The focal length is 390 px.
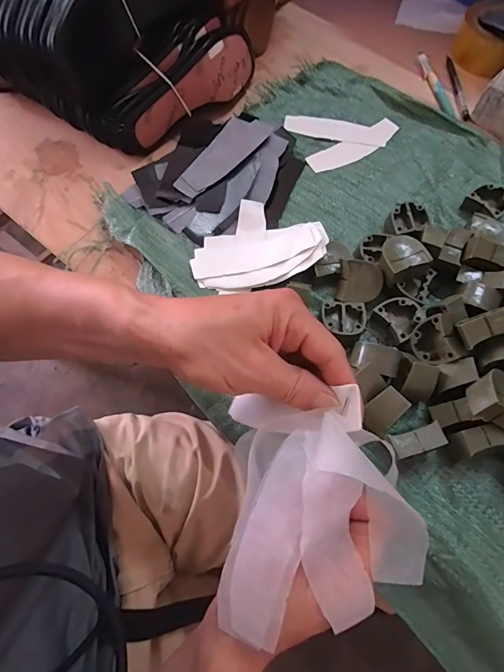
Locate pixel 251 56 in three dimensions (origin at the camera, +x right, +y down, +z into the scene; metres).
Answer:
(0.000, -0.391, 0.549)

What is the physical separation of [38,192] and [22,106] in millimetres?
158

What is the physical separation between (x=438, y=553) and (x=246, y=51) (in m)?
0.617

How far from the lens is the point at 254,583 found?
8.60 inches

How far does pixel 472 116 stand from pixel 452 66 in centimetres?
11.0

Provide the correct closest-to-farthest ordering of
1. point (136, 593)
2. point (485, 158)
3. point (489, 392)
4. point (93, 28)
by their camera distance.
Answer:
point (489, 392) → point (136, 593) → point (93, 28) → point (485, 158)

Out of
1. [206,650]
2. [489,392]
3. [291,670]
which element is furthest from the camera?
[291,670]

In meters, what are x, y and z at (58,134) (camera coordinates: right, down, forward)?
(-0.264, -0.275, 0.537)

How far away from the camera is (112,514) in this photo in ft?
1.293

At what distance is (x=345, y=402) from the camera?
0.791 feet

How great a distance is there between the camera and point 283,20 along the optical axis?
623 mm

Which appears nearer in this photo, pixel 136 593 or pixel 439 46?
pixel 136 593

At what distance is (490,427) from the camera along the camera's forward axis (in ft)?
1.090

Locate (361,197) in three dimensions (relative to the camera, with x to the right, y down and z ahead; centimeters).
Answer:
(13.5, -17.0, 48.2)

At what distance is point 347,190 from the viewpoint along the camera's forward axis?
48.6 centimetres

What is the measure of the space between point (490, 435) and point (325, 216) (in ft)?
0.950

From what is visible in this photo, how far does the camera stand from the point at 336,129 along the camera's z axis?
1.726 feet

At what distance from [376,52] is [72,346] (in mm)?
626

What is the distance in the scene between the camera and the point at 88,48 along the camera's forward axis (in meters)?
0.451

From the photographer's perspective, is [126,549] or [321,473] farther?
[126,549]

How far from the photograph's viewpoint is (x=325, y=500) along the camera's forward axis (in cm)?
21.7

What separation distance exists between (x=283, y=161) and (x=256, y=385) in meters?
0.374

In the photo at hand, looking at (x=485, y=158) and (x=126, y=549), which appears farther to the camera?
(x=485, y=158)
